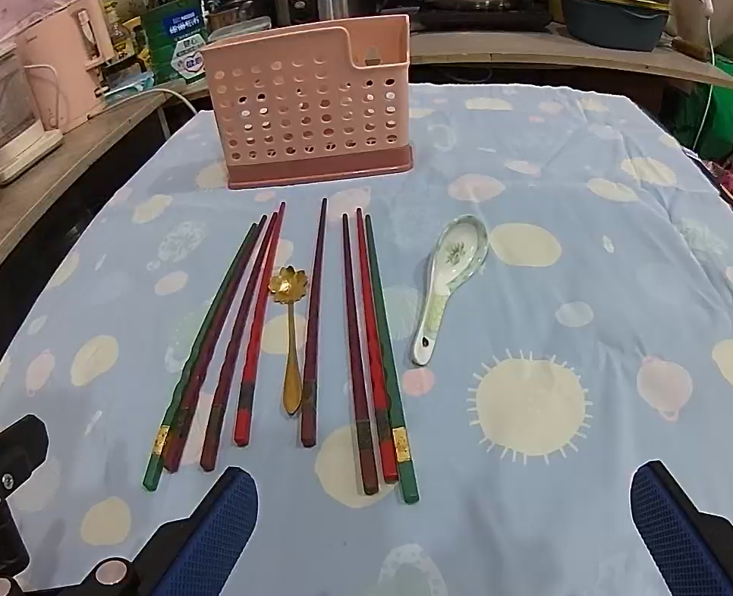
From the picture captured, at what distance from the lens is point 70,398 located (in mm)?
285

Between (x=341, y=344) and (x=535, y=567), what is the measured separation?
0.552 feet

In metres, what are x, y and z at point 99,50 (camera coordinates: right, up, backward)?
(-0.517, 0.463, -0.686)

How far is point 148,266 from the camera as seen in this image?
38.2 centimetres

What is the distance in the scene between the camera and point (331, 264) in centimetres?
34.2

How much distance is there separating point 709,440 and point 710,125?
35.38 inches

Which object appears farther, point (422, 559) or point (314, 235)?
point (314, 235)

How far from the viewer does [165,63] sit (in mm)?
787

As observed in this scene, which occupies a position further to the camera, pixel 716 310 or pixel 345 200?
pixel 345 200

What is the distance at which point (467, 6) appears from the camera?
0.827 metres

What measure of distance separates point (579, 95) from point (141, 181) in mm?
588

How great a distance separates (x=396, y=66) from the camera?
37.1 centimetres

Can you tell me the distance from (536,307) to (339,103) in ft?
0.813

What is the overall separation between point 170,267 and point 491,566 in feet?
1.083

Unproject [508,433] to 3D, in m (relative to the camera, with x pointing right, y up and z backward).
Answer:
(0.070, -0.068, -0.223)

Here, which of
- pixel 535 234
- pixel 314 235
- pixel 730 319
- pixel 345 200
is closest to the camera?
pixel 730 319

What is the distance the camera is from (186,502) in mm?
219

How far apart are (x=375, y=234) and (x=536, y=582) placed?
26.6cm

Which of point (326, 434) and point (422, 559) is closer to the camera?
point (422, 559)

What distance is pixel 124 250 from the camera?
1.345 feet

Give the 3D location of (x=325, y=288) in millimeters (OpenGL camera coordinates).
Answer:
(-29, 7, -325)

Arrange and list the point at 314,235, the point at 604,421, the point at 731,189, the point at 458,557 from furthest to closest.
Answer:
the point at 731,189, the point at 314,235, the point at 604,421, the point at 458,557

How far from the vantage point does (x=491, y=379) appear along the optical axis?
24.9 centimetres
